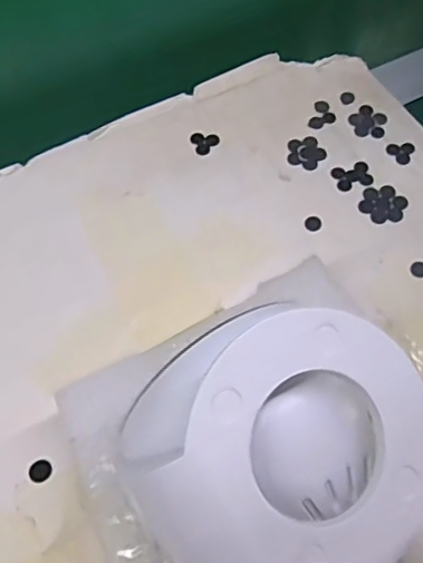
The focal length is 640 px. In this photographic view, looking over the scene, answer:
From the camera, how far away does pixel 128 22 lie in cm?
130.4

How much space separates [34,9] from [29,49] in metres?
0.084

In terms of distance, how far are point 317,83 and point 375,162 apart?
79mm

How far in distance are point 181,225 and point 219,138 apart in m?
0.072

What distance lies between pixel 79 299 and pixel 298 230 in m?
0.134

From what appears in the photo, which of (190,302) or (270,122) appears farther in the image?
(270,122)

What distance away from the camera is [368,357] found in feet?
0.709

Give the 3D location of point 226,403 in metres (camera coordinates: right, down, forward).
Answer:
(0.005, 0.036, 0.202)

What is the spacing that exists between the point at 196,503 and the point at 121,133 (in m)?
0.285

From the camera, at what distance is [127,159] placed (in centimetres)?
41.6

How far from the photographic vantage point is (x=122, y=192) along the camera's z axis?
0.407m

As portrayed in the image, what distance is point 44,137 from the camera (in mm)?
1425

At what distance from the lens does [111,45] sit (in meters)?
1.329

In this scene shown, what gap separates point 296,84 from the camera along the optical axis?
1.441 ft

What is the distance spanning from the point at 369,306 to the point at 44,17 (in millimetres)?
1150

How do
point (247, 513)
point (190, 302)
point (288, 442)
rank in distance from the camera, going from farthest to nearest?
1. point (190, 302)
2. point (288, 442)
3. point (247, 513)

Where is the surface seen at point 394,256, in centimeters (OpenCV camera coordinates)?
(11.0, -1.6, 37.2)

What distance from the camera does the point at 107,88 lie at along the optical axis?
1.386m

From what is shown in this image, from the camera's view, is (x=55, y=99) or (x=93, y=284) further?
(x=55, y=99)

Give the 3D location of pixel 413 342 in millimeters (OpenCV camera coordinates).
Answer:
(111, 33, 343)

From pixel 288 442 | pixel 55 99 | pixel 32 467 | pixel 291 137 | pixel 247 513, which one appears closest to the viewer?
pixel 247 513

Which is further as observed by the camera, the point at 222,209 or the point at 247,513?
the point at 222,209

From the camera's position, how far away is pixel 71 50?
1.327m
